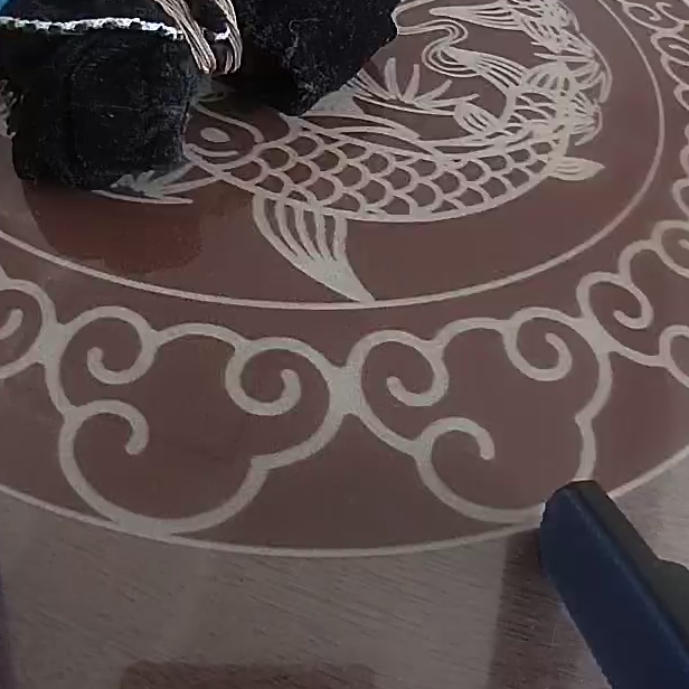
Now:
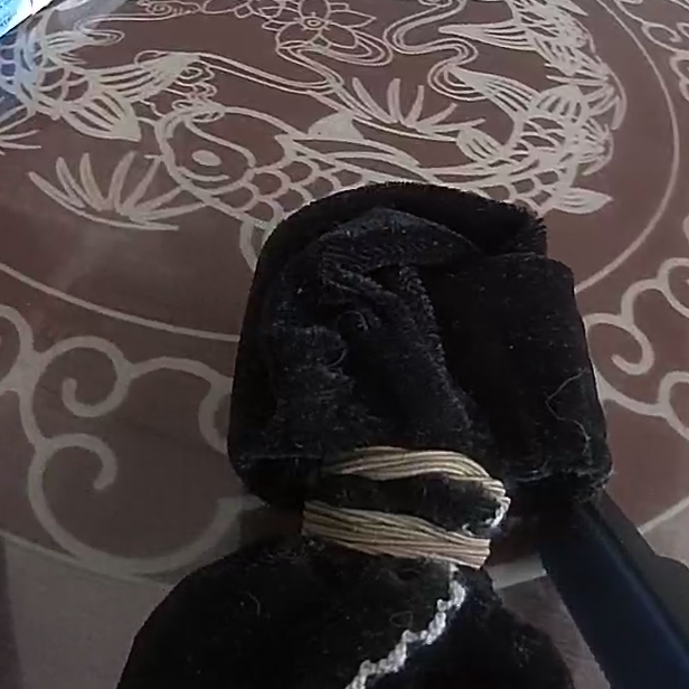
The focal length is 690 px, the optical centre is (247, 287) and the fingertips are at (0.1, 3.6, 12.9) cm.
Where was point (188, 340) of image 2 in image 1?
[210, 306]
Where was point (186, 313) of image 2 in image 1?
[206, 281]
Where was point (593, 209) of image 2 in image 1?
[587, 176]
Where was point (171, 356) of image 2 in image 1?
[195, 322]
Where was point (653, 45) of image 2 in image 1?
[634, 23]
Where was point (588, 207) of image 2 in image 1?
[582, 174]
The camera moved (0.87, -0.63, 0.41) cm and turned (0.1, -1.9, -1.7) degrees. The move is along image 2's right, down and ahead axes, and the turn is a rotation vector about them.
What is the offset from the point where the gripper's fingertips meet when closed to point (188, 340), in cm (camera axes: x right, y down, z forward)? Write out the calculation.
In image 1: (210, 306)
Lens distortion: small
Without the rotation = (210, 306) rotated by (-0.1, 1.9, 1.7) degrees = (232, 306)
Disparity in x = 232 - 188 = 44 px
Pixels from centre = 232 - 247 = -15 px
Depth = (focal length * move right - pixels from centre * move ahead) / disparity = (690 * 0.87 - (-15) * 0.41) / 44 = (600.3 - (-6.15)) / 44 = 606.45 / 44 = 13.8 cm
Right of the camera = (x - centre x) * depth / focal length = (188 - 247) * 13.8 / 690 = -1.2 cm
Down from the camera = (y - centre y) * depth / focal length = (340 - 287) * 13.8 / 690 = 1.1 cm
From the fingertips = (right, down, depth) - fingertips = (-1.2, 1.1, 13.8) - (0.1, 3.6, 12.9) = (-1.3, -2.5, 0.9) cm
Between the fingers? no
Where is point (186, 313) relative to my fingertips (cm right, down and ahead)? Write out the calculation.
In image 1: (206, 281)
Lens distortion: small
Without the rotation = (206, 281) rotated by (-0.1, 1.9, 1.7) degrees = (229, 281)
Disparity in x = 229 - 186 = 43 px
Pixels from centre = 229 - 247 = -18 px
Depth = (focal length * move right - pixels from centre * move ahead) / disparity = (690 * 0.87 - (-18) * 0.41) / 43 = (600.3 - (-7.38)) / 43 = 607.68 / 43 = 14.1 cm
Right of the camera = (x - centre x) * depth / focal length = (186 - 247) * 14.1 / 690 = -1.2 cm
Down from the camera = (y - centre y) * depth / focal length = (313 - 287) * 14.1 / 690 = 0.5 cm
From the fingertips = (right, down, depth) - fingertips = (-1.2, 0.5, 14.1) - (0.1, 3.6, 12.9) = (-1.3, -3.1, 1.2) cm
Between the fingers? no
